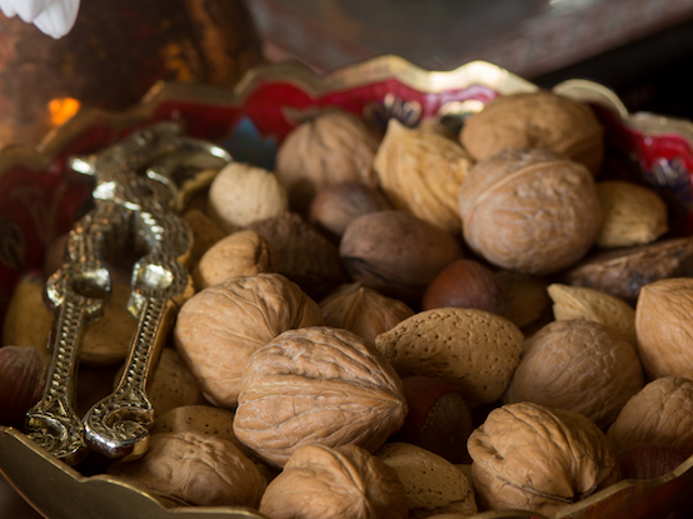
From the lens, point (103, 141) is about 58.1 cm away.
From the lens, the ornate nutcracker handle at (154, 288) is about 51.9 cm away.
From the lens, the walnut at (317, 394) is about 46.4 cm away.
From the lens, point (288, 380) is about 46.8 cm away.
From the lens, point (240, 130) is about 60.1 cm away.
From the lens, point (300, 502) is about 44.7 cm away.
